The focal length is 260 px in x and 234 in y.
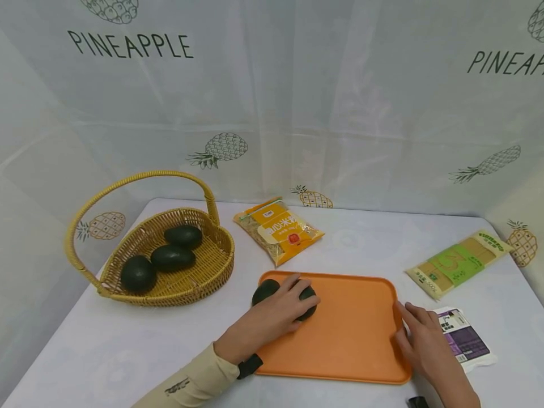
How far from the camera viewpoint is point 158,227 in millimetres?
667

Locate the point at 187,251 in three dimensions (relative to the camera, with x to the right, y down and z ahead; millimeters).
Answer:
(-190, 120, 613)

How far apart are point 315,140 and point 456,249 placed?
0.455m

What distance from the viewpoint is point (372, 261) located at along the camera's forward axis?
59.5 centimetres

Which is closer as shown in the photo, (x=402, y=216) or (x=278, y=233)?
(x=278, y=233)

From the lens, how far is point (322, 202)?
74.3cm

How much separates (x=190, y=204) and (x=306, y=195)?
33.1cm

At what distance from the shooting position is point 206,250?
662 millimetres

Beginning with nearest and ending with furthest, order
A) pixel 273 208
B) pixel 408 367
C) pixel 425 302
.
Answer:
pixel 408 367 → pixel 425 302 → pixel 273 208

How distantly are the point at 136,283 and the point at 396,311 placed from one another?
534 millimetres

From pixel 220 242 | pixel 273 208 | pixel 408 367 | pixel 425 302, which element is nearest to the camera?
pixel 408 367

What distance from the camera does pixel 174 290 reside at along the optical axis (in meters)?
0.581

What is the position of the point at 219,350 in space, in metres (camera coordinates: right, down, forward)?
(-0.073, 0.231, 0.378)

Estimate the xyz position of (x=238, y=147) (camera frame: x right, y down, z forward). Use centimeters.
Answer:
(-7.6, -14.3, 60.1)

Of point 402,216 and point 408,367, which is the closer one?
point 408,367

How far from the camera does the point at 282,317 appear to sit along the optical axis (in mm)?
402

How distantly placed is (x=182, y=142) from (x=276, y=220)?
0.972 feet

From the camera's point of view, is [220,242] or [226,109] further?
[220,242]

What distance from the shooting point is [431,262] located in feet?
1.870

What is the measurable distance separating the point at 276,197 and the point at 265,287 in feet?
1.011

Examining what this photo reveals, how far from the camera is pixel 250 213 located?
720mm

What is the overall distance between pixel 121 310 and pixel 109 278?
0.247 ft

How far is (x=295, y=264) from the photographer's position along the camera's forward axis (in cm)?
59.9
